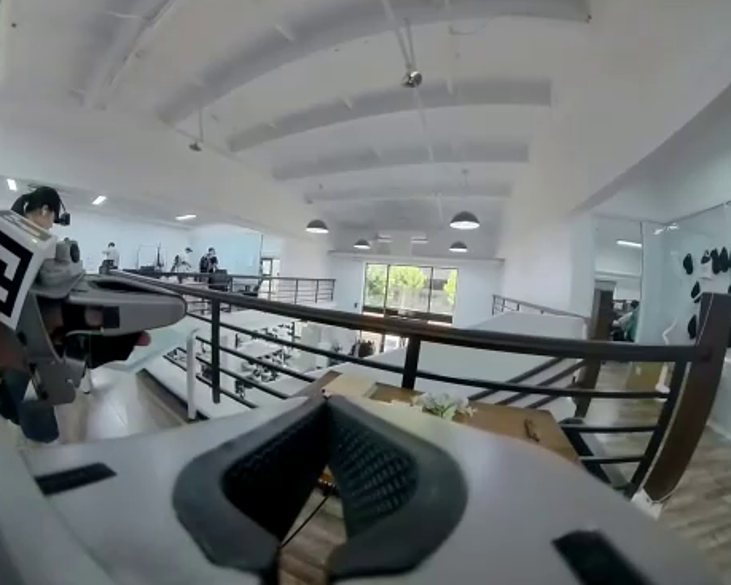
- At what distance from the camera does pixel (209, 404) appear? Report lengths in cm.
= 157.8
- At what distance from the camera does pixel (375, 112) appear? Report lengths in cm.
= 302.3
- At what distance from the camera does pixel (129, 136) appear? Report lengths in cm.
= 220.5
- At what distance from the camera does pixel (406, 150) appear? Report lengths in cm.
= 425.9
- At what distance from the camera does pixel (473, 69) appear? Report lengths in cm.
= 217.0
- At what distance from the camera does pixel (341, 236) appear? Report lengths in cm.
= 665.3
